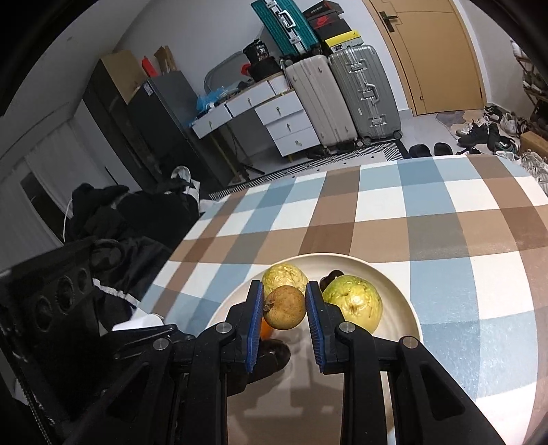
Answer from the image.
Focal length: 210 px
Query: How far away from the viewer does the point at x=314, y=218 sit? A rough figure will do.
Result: 0.30 meters
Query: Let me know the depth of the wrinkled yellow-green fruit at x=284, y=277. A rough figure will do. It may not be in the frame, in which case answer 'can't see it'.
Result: 0.18 meters
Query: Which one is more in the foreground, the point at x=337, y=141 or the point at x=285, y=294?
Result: the point at x=285, y=294
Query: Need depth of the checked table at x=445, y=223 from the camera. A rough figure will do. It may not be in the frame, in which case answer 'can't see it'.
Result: 0.19 meters
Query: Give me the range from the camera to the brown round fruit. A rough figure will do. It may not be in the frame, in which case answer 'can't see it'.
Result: 0.12 meters
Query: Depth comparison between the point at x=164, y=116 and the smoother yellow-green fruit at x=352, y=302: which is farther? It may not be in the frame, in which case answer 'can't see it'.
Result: the point at x=164, y=116
